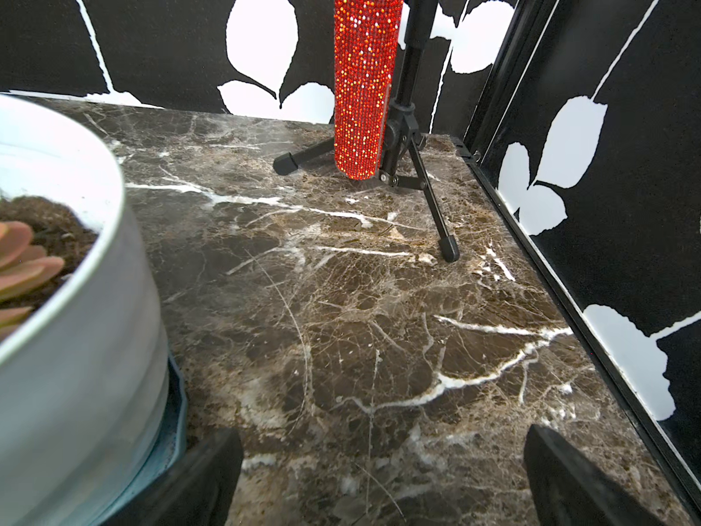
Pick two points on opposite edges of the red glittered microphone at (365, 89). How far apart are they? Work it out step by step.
Real span ≈ 3.6 cm
Edge pixels: (334, 89), (390, 89)
Apparent span = 390 - 334 = 56 px
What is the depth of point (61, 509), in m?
0.08
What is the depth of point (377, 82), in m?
0.18
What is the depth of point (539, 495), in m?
0.09
